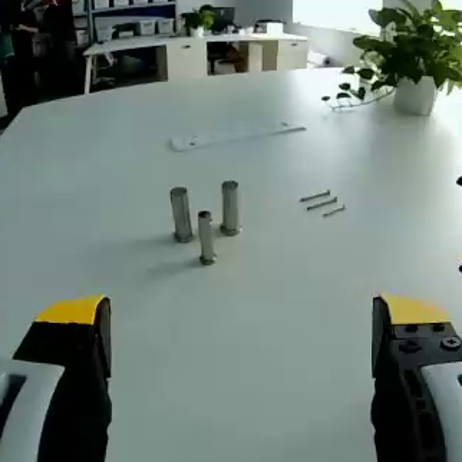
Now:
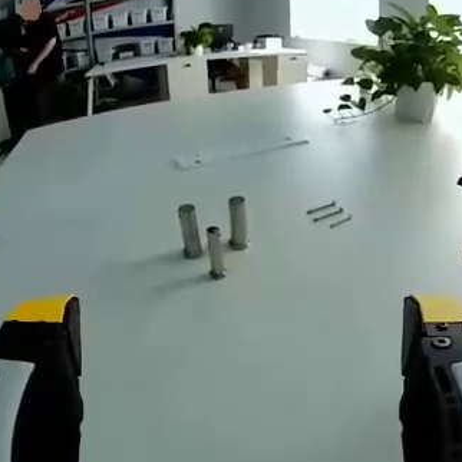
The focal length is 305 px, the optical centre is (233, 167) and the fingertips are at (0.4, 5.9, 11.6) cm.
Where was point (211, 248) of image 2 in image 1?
[202, 232]
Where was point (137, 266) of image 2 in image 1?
[128, 248]
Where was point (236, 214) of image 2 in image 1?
[228, 199]
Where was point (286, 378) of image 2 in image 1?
[274, 367]
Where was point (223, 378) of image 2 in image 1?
[211, 364]
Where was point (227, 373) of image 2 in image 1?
[216, 360]
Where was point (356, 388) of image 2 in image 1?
[342, 382]
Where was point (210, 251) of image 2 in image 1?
[200, 236]
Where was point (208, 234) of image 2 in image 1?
[199, 219]
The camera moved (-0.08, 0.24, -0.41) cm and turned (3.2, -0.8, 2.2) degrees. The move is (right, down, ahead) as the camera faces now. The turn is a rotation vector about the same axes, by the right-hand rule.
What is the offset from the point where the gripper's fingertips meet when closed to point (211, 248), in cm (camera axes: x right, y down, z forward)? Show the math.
Match in image 1: (202, 232)
Lens distortion: small
Corrected for the turn = (202, 232) rotated by (-3.2, 0.8, -2.2) degrees = (209, 251)
Parallax in y = 251 - 248 = 3 px, too small to triangulate
Depth by eye: about 30.8 cm
Right of the camera: about -2.3 cm
Down from the camera: about 8.4 cm
From the fingertips = (right, down, depth) - fingertips = (-2.3, 8.4, 30.8) - (0.4, 5.9, 11.6) = (-2.7, 2.5, 19.2) cm
Would closing now pinch that exact spot? no
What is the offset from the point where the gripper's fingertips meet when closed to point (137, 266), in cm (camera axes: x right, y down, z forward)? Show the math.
Match in image 1: (128, 248)
Lens distortion: too large to triangulate
Depth by eye: about 33.5 cm
Right of the camera: about -11.5 cm
Down from the camera: about 11.8 cm
From the fingertips = (right, down, depth) - fingertips = (-11.5, 11.8, 33.5) - (0.4, 5.9, 11.6) = (-11.9, 5.9, 21.9) cm
Would closing now pinch that exact spot? no
